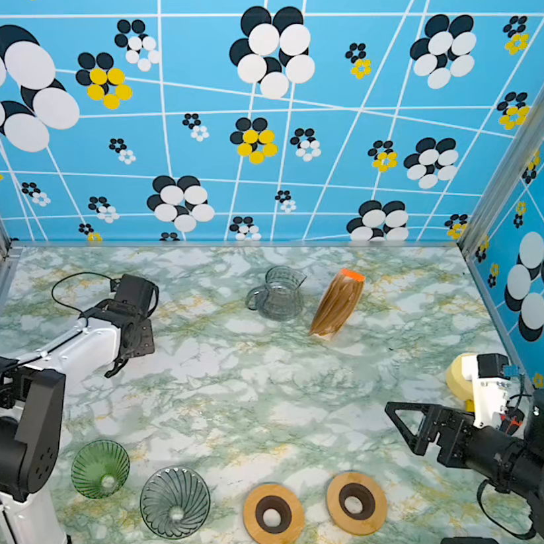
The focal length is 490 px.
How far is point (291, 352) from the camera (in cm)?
103.4
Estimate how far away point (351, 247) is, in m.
1.242
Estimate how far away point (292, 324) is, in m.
1.079
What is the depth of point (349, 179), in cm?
113.1
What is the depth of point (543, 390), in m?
0.531
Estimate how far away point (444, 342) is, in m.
1.048
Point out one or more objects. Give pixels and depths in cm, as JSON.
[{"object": "grey glass carafe", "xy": [280, 298], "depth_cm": 103.6}]
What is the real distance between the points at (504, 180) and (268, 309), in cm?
59.9
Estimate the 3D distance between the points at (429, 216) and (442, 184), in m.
0.105
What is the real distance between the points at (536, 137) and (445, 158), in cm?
16.8
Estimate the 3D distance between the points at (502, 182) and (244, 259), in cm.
59.8
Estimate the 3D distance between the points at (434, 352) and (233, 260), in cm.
49.2
